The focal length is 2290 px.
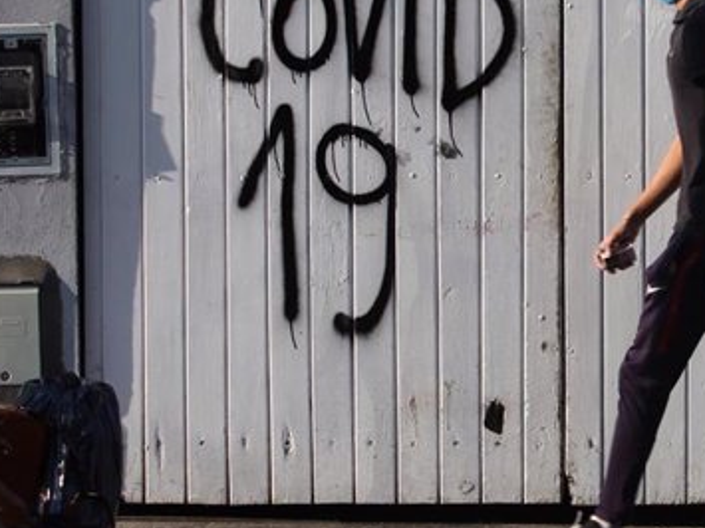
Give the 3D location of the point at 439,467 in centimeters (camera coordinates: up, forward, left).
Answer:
(-68, 764, -29)

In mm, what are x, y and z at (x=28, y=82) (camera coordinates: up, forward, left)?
(594, 7557, 1057)

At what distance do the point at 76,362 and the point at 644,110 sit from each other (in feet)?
6.72

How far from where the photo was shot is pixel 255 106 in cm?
759

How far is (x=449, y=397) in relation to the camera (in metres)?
7.61

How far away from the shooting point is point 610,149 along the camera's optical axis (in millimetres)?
7494

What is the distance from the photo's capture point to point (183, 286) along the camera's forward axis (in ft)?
25.0

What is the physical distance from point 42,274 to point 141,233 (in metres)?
0.35

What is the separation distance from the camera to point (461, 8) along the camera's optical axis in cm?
753

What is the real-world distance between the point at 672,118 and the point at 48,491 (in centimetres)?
238

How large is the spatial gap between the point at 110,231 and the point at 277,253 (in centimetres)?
56

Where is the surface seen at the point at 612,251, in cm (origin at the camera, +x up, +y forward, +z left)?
(4, 709, -81)

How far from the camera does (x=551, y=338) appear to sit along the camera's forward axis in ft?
24.8

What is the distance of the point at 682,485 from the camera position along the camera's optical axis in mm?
7614

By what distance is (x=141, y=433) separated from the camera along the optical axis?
7.68 meters

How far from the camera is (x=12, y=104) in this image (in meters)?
7.58

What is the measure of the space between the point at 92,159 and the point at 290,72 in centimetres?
72

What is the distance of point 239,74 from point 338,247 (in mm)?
657
